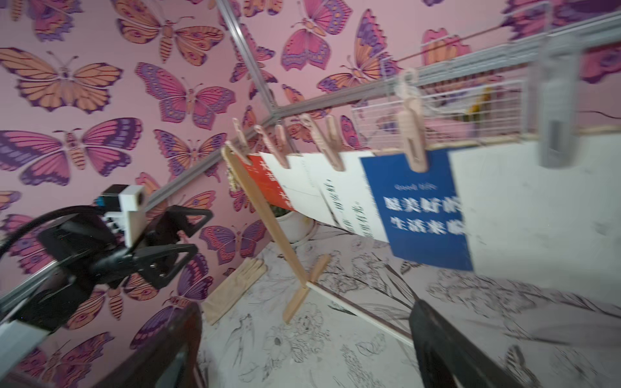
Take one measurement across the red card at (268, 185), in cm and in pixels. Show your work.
Real span ~ 13.4 cm
Opposite edges: (248, 155), (284, 208)
Span in the image = sqrt((284 - 248)**2 + (208 - 155)**2) = 64 px
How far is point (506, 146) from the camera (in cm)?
15.1
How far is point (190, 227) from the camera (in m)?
0.42
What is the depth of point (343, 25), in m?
0.55
